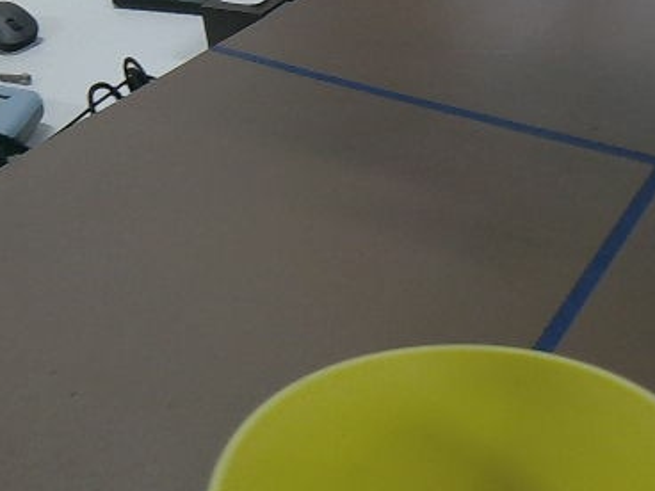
[request] Say how far pixel x=82, y=369 is from pixel x=406, y=461. Answer in cm.
[reply] It comes to 34.0 centimeters.
[request] Camera-to-pixel x=141, y=93 range, in cm?
[reply] 68.8 centimeters, roughly.
[request] I'd like the distance from the camera to pixel x=18, y=315. Answer in cm.
[reply] Looks like 48.1 centimeters.
[request] does pixel x=315, y=415 sit closer to the lens than pixel x=483, y=319 does
Write 1 for yes and 0 for no.
[reply] 1
[request] For this photo, is pixel x=82, y=369 or pixel x=347, y=43 closer to the camera?
[reply] Pixel x=82, y=369 is closer to the camera.
[request] Is pixel x=406, y=461 more distant from the camera than 7.3 centimeters? Write 1 for yes and 0 for no.
[reply] 1
